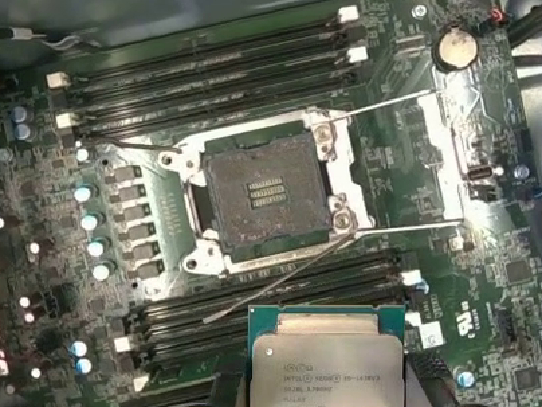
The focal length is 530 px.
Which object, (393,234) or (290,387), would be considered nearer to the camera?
(290,387)

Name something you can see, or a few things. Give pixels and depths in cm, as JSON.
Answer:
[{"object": "bare socket", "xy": [266, 195], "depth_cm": 28.1}, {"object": "motherboard", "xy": [483, 298], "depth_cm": 28.6}, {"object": "cpu", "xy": [326, 404], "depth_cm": 14.8}]

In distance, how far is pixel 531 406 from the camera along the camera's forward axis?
0.290 meters

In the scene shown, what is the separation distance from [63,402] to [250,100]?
0.190 meters

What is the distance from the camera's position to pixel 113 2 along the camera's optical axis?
22.2 centimetres

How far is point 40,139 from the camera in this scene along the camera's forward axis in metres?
0.283

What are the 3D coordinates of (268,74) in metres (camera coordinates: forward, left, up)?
(0.275, 0.001, 0.068)

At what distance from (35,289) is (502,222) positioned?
252 mm

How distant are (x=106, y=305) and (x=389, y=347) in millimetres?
187

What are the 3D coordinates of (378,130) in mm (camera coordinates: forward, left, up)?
(279, -58, 39)

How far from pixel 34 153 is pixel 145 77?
2.81 inches

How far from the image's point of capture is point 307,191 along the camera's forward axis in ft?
0.916

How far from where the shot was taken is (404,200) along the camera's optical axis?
0.926 feet

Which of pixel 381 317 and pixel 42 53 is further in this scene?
pixel 42 53

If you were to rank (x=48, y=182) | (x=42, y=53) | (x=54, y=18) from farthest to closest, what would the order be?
(x=48, y=182) → (x=42, y=53) → (x=54, y=18)

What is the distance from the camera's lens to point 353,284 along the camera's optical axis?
0.282 meters

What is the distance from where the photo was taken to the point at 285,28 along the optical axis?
274mm

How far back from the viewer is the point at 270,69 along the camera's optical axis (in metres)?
0.277
